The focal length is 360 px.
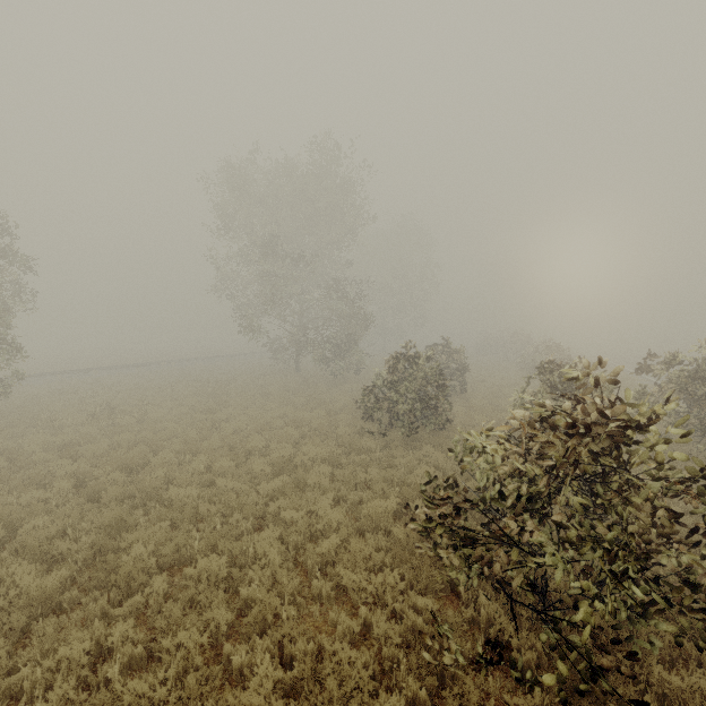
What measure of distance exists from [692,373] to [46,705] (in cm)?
1515

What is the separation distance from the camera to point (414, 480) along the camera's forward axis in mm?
9798

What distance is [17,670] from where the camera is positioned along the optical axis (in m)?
4.83

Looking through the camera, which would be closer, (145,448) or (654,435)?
(654,435)

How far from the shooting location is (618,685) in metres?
4.23

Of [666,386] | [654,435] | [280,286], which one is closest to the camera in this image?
[654,435]

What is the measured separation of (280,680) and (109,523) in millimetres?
5498

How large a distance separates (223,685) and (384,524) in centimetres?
397

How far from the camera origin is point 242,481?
1005 centimetres

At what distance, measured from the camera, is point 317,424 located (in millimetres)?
14493

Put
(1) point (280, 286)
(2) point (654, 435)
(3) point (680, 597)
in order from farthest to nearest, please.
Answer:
(1) point (280, 286) > (3) point (680, 597) > (2) point (654, 435)

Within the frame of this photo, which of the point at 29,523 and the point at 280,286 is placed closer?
the point at 29,523

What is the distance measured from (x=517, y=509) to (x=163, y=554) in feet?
21.1

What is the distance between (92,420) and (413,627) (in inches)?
611

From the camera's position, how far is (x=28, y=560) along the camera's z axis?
6790 mm

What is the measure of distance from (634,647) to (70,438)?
1651cm

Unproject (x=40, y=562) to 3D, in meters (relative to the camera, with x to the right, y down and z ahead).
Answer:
(-5.89, 3.95, 6.87)

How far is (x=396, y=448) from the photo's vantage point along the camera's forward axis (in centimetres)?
1217

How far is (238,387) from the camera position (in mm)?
25060

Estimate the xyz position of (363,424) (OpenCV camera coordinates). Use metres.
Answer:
(0.43, 2.84, 14.35)

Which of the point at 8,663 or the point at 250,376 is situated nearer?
the point at 8,663

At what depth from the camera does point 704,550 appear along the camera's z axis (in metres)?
3.95
